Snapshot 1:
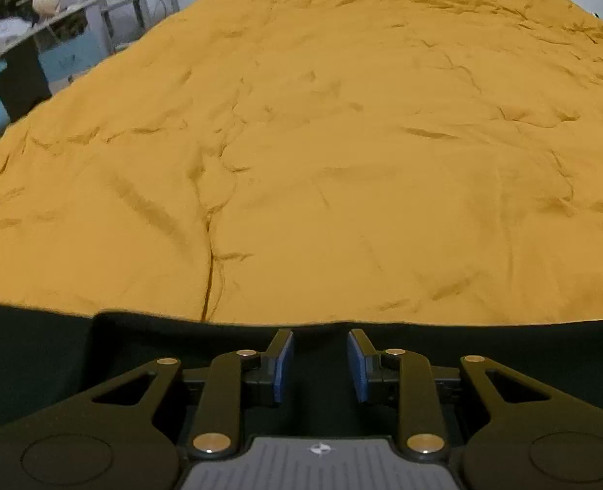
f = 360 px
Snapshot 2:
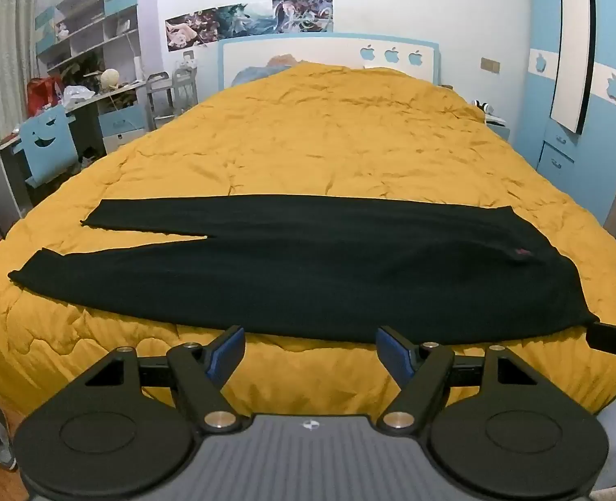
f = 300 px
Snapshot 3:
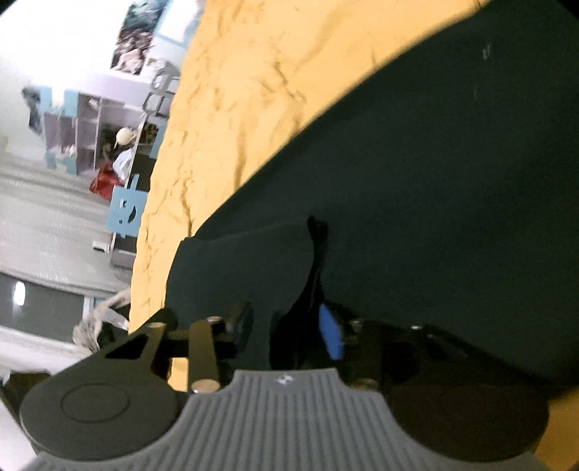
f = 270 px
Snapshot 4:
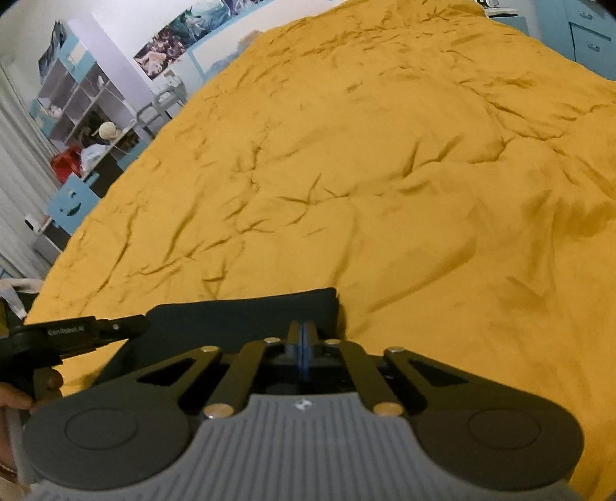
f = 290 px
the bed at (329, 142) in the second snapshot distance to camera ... 36 in
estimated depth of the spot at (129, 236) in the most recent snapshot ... 22 in
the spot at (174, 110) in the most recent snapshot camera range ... 66 in
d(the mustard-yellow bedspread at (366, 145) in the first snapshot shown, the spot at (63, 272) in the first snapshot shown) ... 13 in
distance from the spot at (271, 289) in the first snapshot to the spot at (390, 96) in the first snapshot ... 13 in
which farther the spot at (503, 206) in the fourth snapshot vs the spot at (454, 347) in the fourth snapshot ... The spot at (503, 206) in the fourth snapshot
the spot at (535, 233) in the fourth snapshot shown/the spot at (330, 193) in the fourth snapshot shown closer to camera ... The spot at (535, 233) in the fourth snapshot shown
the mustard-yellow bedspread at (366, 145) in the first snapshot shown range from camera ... 15 in
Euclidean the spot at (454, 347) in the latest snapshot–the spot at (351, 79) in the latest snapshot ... 22 in
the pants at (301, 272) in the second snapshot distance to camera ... 15 in
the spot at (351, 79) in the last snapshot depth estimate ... 20 in
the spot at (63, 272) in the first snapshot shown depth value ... 11 in
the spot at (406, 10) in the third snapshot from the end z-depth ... 60 in
